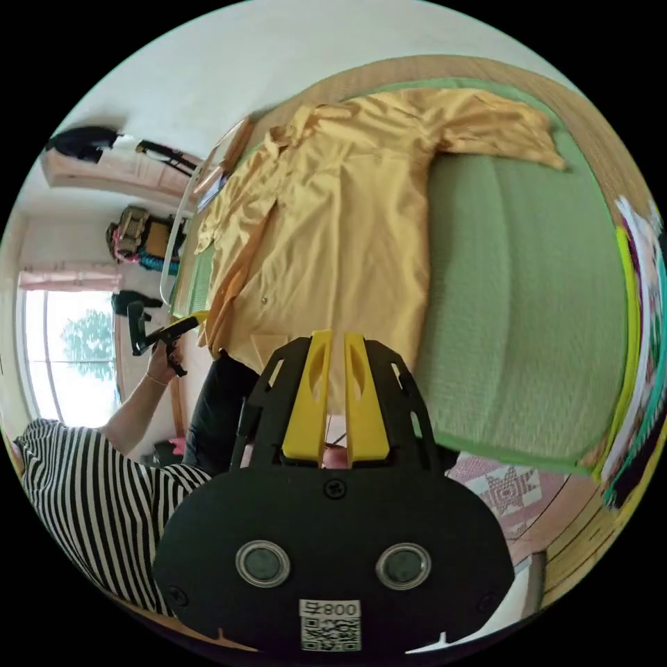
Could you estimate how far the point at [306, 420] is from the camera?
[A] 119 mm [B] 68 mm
[B]
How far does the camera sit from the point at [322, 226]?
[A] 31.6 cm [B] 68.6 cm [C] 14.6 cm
[A]
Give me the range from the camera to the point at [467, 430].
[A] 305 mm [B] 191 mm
[B]
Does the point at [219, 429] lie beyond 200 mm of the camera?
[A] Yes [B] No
[A]
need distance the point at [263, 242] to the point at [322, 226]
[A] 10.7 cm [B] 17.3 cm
[B]
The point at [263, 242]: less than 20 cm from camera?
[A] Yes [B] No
[B]
